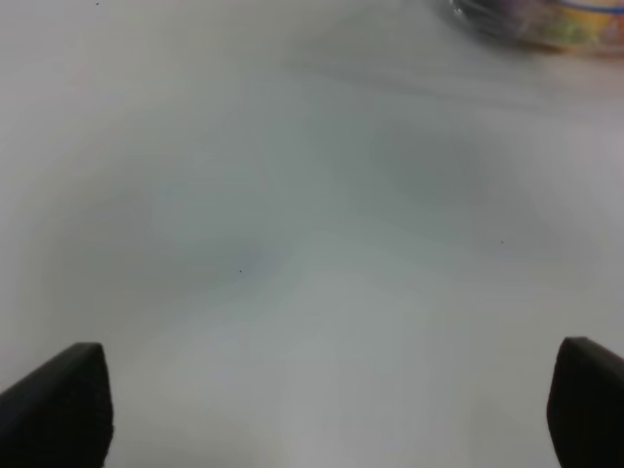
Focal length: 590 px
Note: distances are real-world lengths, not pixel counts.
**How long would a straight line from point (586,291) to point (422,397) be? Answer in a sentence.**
Going straight from point (586,291) to point (422,397) covers 11.6cm.

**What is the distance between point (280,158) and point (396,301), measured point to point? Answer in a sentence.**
The real-world distance between point (280,158) and point (396,301) is approximately 11.9cm.

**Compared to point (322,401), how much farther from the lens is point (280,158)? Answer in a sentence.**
Measured from the camera, point (280,158) sits behind point (322,401) by 6.8cm.

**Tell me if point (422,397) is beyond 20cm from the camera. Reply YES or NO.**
YES

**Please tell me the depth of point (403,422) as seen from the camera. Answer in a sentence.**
The distance between the lens and point (403,422) is 30.9cm.

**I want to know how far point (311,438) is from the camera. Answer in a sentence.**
From where the picture was taken, point (311,438) is about 30.5cm away.

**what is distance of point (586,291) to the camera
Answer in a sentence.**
Point (586,291) is at a depth of 34.4cm.

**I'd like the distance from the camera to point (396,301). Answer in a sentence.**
In camera coordinates, point (396,301) has a depth of 34.0cm.

